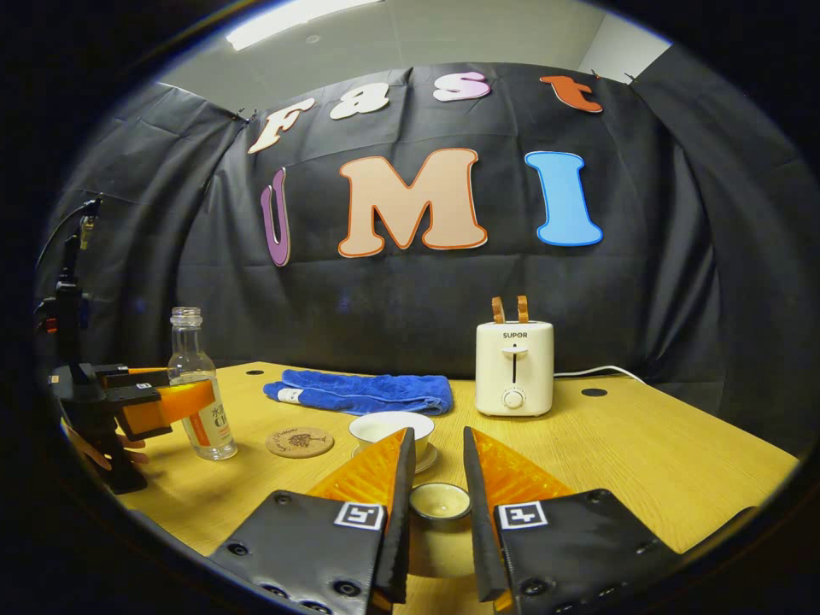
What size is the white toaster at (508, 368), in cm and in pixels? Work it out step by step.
True size ~ 12.4 cm
Edges: (476, 368), (553, 368)
Size in pixels = 553 - 476 = 77 px
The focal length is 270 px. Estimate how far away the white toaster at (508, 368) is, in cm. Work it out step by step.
Depth = focal length * true size / size in pixels = 270 * 12.4 / 77 = 43.5 cm
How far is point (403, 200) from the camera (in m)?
0.631
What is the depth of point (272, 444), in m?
0.273
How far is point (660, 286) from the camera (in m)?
0.521
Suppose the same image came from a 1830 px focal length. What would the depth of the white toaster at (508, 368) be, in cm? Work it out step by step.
Depth = focal length * true size / size in pixels = 1830 * 12.4 / 77 = 294.7 cm
